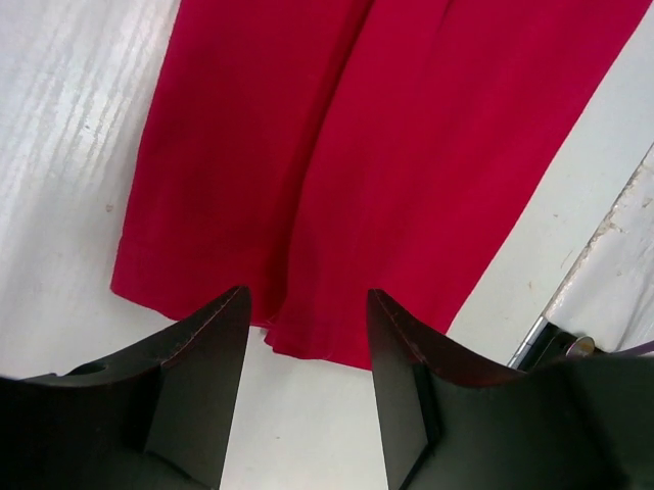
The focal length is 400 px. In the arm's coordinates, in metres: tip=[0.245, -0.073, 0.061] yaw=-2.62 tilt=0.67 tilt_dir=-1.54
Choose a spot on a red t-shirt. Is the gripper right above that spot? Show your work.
Red t-shirt: pixel (337, 153)
Spot straight below the gripper: (284, 268)
Offset right in the picture ≈ 0.024 m
Offset up in the picture ≈ 0.050 m
Picture right, in the arm's axes = (cos(yaw), sin(yaw)) = (cos(-2.62), sin(-2.62)) = (-0.867, -0.498)
Picture up, in the arm's axes = (-sin(yaw), cos(yaw)) = (0.498, -0.867)
Move = offset right × picture right + offset up × picture up = 0.024 × (-0.867, -0.498) + 0.050 × (0.498, -0.867) = (0.004, -0.055) m
New position = tip + move = (0.245, -0.073) + (0.004, -0.055) = (0.249, -0.128) m
Distance to move = √(0.004² + (-0.055)²) = 0.055 m
Lined up (within 0.02 m)? 0.055 ≥ 0.02, so no
